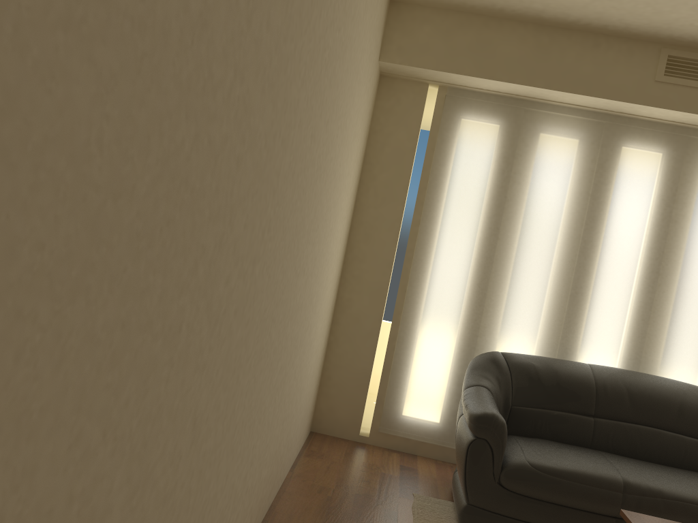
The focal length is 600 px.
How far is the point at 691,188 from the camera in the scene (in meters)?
4.07

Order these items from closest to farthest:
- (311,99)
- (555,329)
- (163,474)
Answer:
(163,474), (311,99), (555,329)

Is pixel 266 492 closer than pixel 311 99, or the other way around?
pixel 311 99

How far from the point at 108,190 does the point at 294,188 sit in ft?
4.23

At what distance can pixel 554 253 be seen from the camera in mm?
4164

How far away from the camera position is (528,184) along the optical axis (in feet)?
13.7

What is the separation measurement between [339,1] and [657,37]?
2.47 meters

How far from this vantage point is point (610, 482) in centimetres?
316

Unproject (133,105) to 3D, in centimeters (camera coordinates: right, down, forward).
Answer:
(-31, -23, 87)

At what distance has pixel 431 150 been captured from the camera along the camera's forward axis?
4253 millimetres

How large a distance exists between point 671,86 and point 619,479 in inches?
95.1

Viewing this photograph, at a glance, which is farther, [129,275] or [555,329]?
[555,329]

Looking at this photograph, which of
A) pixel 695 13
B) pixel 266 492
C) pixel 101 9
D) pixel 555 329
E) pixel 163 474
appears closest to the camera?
pixel 101 9

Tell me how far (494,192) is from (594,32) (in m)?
1.18

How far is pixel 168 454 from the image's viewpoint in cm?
133

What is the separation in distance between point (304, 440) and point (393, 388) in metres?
0.72

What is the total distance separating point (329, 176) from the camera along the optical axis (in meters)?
2.86

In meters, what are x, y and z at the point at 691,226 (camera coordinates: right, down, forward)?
(2.31, -0.24, 4.08)

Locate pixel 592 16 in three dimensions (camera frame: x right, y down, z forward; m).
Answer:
(1.46, -1.47, 3.61)

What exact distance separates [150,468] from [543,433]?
305 cm

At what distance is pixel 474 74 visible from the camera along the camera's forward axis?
12.9 ft

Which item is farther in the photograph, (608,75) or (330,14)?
(608,75)

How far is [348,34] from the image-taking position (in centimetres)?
260
